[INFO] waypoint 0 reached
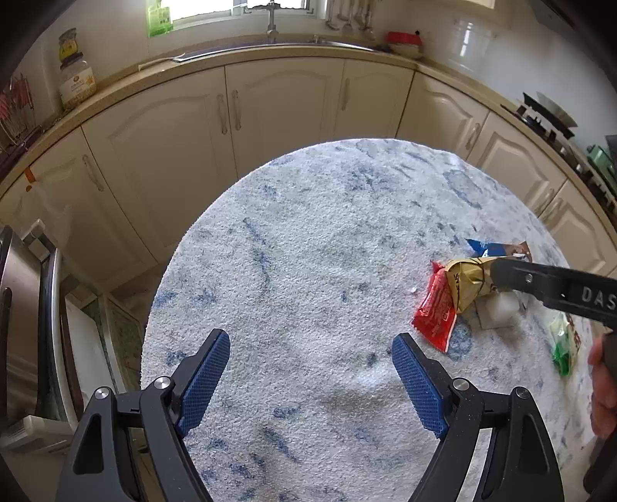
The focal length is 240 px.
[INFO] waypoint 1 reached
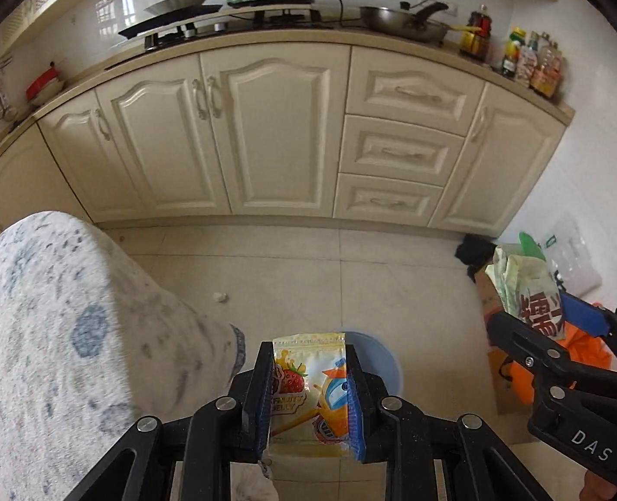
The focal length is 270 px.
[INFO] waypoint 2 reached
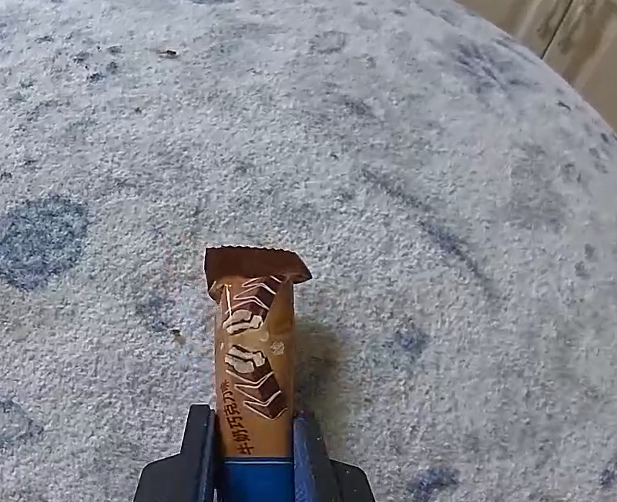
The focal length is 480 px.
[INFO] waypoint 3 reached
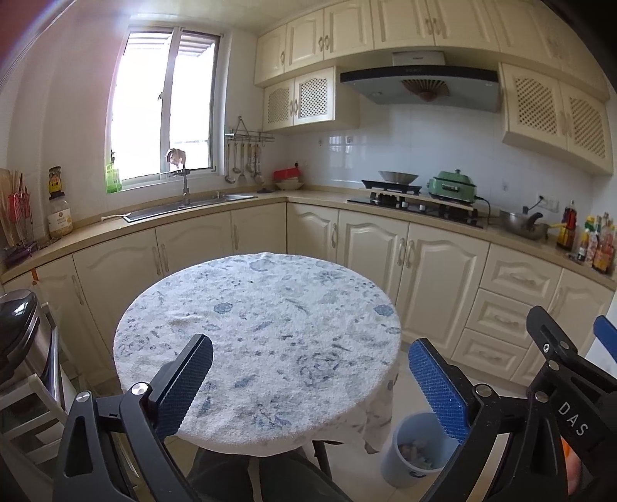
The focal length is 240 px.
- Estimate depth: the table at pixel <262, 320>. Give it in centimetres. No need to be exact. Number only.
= 36
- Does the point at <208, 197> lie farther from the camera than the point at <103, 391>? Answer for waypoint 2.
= Yes.
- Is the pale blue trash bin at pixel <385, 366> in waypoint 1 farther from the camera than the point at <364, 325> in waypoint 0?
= Yes.
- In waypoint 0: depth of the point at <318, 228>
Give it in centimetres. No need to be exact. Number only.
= 19
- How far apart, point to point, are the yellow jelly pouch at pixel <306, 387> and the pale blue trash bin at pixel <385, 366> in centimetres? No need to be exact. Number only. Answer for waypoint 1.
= 58
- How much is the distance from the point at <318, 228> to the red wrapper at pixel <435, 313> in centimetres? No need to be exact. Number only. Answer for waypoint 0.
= 11
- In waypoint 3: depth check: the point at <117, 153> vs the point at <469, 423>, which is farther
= point at <117, 153>
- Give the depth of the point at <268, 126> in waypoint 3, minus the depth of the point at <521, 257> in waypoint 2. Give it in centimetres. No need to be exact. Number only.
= 151
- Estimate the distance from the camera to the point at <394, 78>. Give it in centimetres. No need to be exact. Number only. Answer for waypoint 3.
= 89
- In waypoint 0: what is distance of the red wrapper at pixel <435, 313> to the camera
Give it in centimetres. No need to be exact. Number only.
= 15
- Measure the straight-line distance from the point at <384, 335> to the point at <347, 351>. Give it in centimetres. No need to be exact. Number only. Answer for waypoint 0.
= 3
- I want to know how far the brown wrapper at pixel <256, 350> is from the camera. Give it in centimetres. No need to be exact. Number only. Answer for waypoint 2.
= 11
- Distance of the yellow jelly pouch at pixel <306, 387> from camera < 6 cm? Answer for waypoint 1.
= No.
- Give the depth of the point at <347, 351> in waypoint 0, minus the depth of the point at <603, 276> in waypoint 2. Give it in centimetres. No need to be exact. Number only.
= -5
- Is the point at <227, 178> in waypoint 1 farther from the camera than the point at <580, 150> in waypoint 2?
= Yes.
